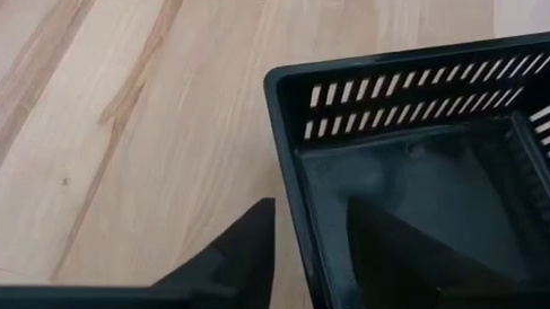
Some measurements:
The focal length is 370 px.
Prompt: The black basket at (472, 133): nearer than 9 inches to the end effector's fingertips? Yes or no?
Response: Yes

